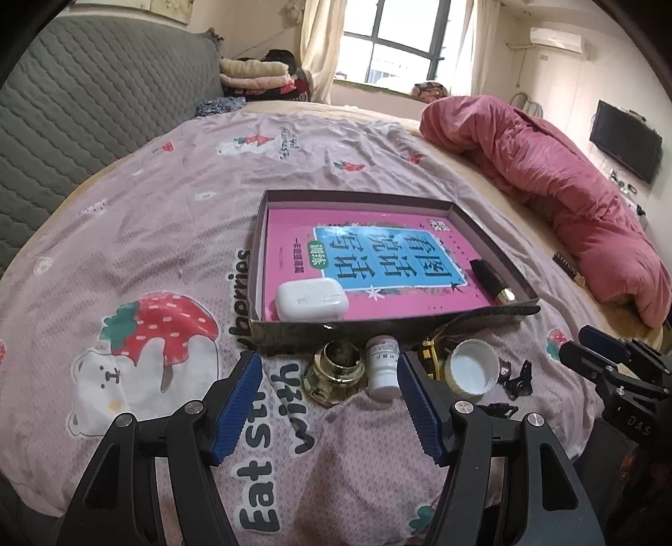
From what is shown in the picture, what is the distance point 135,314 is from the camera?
0.18m

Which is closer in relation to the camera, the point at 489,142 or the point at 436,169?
the point at 436,169

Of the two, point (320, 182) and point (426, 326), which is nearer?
point (426, 326)

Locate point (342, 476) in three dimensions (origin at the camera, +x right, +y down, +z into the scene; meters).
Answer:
(0.006, 0.121, 0.134)

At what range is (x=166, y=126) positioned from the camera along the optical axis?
71.9 centimetres

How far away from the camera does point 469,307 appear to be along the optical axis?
0.25 meters

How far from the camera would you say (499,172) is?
68.9 cm

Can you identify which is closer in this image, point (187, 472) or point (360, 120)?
point (187, 472)

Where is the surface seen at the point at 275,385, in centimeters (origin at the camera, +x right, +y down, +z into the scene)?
(-3.9, 6.8, 17.0)

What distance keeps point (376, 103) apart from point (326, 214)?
9.399 feet

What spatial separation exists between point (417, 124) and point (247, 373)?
1.76 meters

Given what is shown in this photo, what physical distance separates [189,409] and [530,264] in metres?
0.48

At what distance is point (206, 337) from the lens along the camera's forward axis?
7.22 inches

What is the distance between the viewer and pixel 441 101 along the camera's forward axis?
812mm

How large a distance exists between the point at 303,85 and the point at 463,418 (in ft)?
8.47

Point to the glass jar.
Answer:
(334, 372)

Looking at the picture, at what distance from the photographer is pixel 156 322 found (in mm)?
181

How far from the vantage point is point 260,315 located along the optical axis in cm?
20.0
